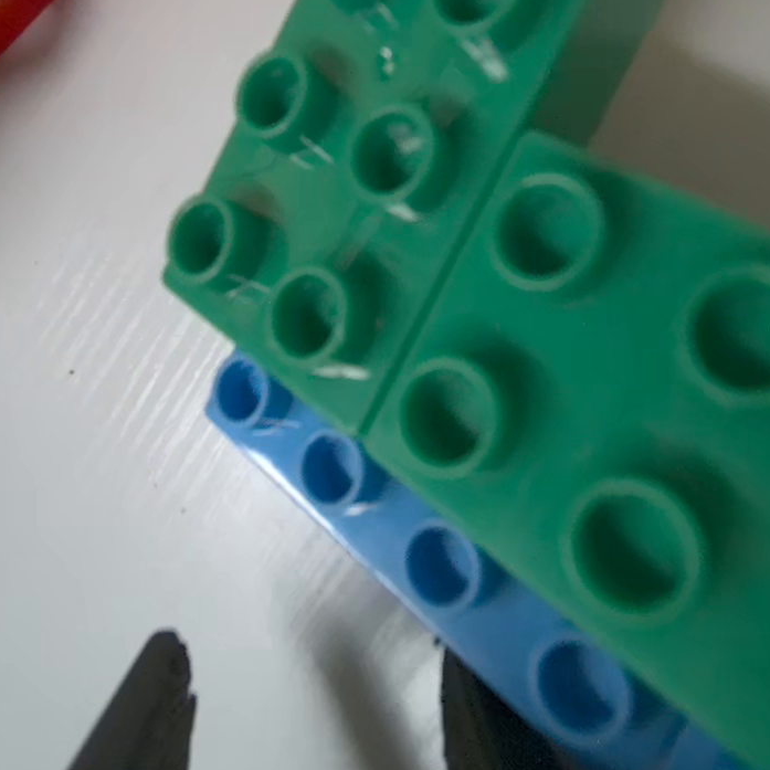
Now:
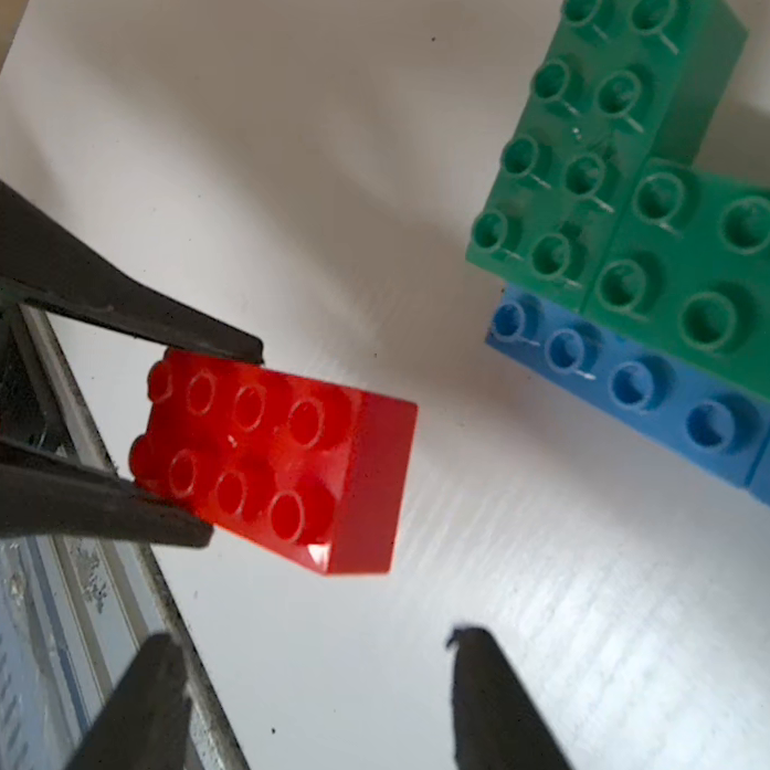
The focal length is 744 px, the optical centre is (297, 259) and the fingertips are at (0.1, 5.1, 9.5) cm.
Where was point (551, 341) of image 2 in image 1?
[311, 443]
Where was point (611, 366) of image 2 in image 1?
[411, 516]
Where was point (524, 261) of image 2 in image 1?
[261, 314]
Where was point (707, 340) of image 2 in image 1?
[629, 599]
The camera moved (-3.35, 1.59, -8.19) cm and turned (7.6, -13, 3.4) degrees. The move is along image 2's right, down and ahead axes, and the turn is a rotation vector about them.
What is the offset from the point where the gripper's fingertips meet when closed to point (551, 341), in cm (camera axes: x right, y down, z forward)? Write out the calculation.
In image 1: (311, 443)
Lens distortion: small
Without the rotation = (311, 443) rotated by (-7.6, 13, -3.4) degrees = (503, 554)
Disparity in y = 554 − 341 = 213 px
Pixels from centre = 554 − 259 = 295 px
Depth = (focal length × move down − pixels from centre × move ahead) ÷ disparity = (744 × 1.59 − 295 × (-8.19)) ÷ 213 = (1182.96 − (-2416.05)) ÷ 213 = 3599.01 ÷ 213 = 16.9 cm
Right of the camera = (x − centre x) × depth ÷ focal length = (551 − 297) × 16.9 ÷ 744 = 5.8 cm
Down from the camera = (y − centre y) × depth ÷ focal length = (341 − 259) × 16.9 ÷ 744 = 1.9 cm
From the fingertips = (right, down, depth) − fingertips = (5.8, 1.9, 16.9) − (0.1, 5.1, 9.5) = (5.7, -3.2, 7.4) cm
If I closed now, would that point be between the fingertips? no
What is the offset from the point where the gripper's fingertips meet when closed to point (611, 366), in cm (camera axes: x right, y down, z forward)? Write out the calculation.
In image 1: (411, 516)
Lens distortion: small
Without the rotation = (411, 516) rotated by (-7.6, 13, -3.4) degrees = (627, 642)
Disparity in y = 642 − 366 = 276 px
Pixels from centre = 642 − 259 = 383 px
Depth = (focal length × move down − pixels from centre × move ahead) ÷ disparity = (744 × 1.59 − 383 × (-8.19)) ÷ 276 = (1182.96 − (-3136.77)) ÷ 276 = 4319.73 ÷ 276 = 15.7 cm
Right of the camera ≈ 6.6 cm
Down from the camera ≈ 2.1 cm
From the fingertips = (right, down, depth) − fingertips = (6.6, 2.1, 15.7) − (0.1, 5.1, 9.5) = (6.5, -3.0, 6.2) cm
If I closed now, would that point be between the fingertips? no
